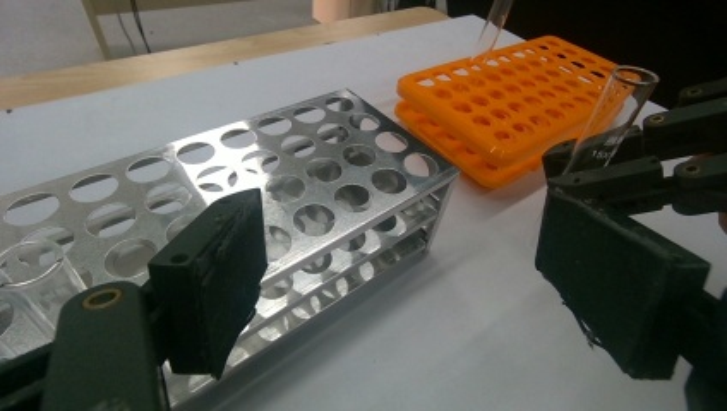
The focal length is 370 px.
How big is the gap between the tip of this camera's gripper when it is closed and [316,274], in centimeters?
8.5

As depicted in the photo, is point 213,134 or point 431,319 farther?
point 431,319

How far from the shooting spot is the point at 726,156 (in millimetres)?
133

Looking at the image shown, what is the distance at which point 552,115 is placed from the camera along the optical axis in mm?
314

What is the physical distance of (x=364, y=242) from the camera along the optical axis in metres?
0.20

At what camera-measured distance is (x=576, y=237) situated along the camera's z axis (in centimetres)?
8.4

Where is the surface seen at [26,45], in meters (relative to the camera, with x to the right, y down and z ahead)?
(-1.565, -0.746, 1.721)

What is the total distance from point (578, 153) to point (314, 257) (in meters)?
0.12

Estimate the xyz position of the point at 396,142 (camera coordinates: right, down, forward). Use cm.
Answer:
(2.0, -3.8, 22.8)

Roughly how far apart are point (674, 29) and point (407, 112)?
2.778ft

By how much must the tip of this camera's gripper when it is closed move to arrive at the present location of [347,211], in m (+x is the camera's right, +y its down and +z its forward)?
(-0.017, 0.001, 0.062)

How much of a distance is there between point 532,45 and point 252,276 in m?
0.43

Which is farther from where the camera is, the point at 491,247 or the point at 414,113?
the point at 414,113

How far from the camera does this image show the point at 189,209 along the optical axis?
6.41 inches

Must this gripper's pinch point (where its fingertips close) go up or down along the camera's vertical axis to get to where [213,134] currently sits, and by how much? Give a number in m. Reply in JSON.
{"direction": "up", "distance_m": 0.041}

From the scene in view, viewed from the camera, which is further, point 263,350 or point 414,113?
point 414,113

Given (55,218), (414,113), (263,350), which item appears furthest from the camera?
(414,113)

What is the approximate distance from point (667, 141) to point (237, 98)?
1.086 ft

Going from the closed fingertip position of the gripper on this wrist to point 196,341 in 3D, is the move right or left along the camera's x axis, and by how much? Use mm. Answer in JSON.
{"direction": "left", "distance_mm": 40}

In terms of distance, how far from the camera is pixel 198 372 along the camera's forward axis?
69 millimetres

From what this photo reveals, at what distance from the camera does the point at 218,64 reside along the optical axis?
17.40 inches

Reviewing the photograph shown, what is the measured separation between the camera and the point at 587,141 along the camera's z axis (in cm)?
15.7

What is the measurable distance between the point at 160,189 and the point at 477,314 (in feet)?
0.62

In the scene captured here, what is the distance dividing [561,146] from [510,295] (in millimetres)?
108

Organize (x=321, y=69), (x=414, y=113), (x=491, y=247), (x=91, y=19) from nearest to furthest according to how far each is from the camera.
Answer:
(x=491, y=247) → (x=414, y=113) → (x=321, y=69) → (x=91, y=19)

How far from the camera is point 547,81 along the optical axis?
353 mm

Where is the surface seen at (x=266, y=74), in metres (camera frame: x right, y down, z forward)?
(-0.103, -0.140, 0.394)
